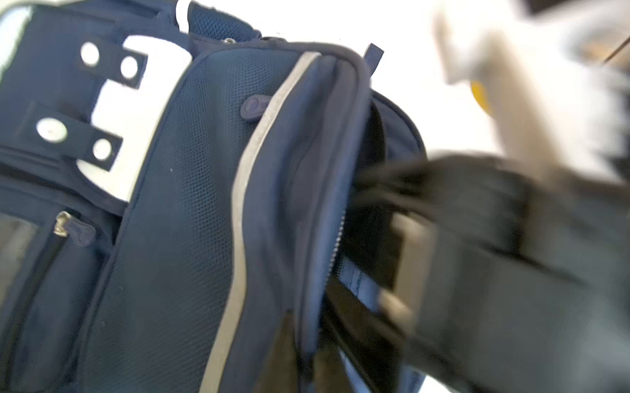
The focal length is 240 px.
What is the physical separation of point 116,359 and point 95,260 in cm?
6.1

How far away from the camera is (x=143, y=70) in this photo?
0.558 feet

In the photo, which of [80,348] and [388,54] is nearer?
[80,348]

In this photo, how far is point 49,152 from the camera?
6.26 inches

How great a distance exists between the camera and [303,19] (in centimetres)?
34.0

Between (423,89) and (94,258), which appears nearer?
(94,258)

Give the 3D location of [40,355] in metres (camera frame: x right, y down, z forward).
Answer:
(-0.175, 0.095, 0.148)

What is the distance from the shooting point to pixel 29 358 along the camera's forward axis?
148 mm

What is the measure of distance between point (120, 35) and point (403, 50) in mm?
357

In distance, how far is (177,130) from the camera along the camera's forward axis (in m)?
0.158

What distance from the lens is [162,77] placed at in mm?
170

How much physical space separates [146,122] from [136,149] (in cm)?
1.9

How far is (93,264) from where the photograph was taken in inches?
6.15

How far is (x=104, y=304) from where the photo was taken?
5.82 inches

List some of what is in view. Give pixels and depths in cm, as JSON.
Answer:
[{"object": "bag", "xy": [186, 197], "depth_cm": 14.9}]

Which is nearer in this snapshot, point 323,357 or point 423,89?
point 323,357

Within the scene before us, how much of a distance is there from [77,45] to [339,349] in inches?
10.36

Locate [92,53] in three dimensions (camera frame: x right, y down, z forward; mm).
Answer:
(-168, -101, 170)
